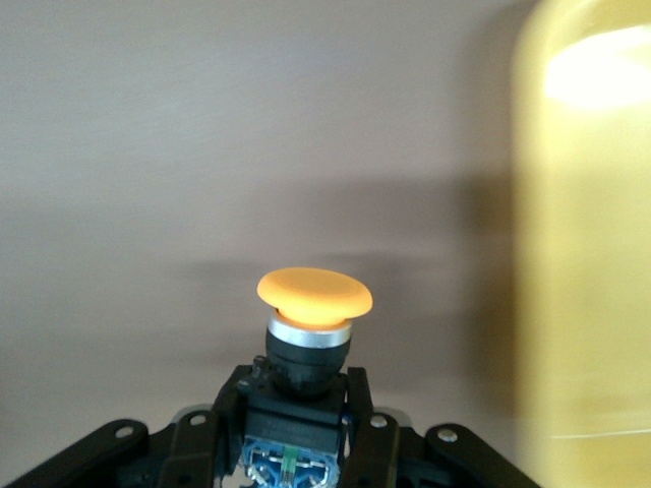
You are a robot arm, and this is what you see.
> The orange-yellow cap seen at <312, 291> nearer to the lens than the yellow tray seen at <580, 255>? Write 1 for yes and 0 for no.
1
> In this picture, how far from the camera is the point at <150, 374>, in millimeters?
227 mm
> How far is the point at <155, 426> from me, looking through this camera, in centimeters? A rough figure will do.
23 cm
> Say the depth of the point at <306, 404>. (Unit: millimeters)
125 mm
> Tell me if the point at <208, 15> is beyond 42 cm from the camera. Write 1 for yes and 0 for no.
0
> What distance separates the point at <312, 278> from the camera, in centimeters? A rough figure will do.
14 cm
